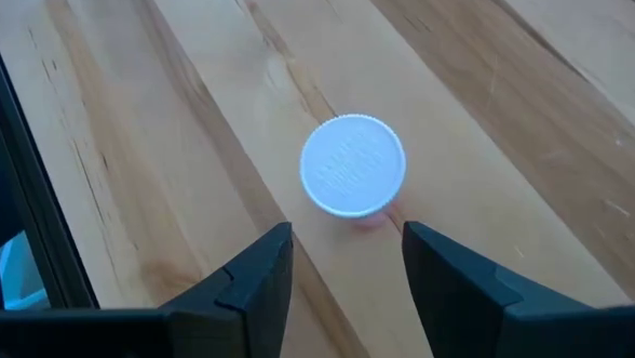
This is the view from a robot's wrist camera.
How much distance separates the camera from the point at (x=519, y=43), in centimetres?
14.9 centimetres

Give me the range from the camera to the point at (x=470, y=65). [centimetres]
15.2 centimetres

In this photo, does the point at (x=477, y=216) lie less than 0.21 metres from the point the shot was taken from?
Yes

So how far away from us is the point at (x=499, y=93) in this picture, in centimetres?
14.7 centimetres

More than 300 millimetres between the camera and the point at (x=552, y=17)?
No

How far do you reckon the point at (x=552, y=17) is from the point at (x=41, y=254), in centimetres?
26.3 centimetres

